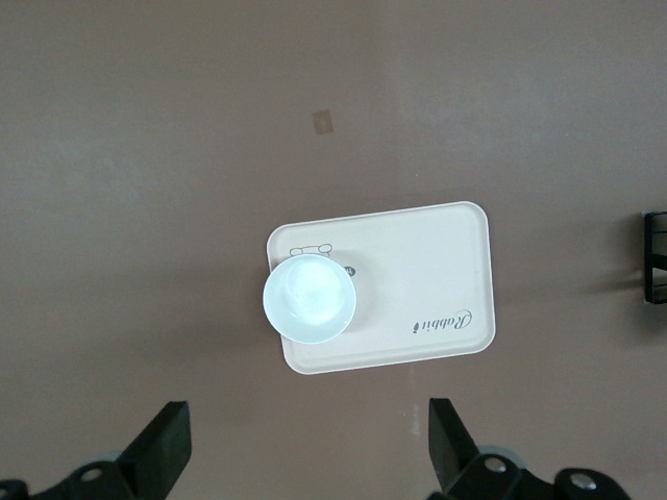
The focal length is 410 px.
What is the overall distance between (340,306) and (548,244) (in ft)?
1.006

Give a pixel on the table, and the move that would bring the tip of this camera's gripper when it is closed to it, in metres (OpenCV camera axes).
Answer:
(310, 454), offset (-0.030, 0.243, 0.449)

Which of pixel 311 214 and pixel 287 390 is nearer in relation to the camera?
pixel 311 214

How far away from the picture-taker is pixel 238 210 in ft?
1.822

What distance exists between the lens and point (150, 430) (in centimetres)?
12.6

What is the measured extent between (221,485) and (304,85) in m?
0.602

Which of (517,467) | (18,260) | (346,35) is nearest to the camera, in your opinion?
(517,467)

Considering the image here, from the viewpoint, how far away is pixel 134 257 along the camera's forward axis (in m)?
0.564

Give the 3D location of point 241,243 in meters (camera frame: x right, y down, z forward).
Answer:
(-0.133, -0.016, 0.562)

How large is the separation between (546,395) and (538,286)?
0.169m

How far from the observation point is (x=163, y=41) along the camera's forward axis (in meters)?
0.520

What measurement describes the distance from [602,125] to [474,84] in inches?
7.26

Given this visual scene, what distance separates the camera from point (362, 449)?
2.007ft

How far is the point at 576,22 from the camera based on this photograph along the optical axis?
52.0 cm

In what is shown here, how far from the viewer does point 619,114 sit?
539 mm

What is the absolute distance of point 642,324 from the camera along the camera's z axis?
58.5 cm

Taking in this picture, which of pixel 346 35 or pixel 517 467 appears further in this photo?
pixel 346 35

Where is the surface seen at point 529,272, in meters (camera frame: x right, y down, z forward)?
(0.275, 0.025, 0.572)
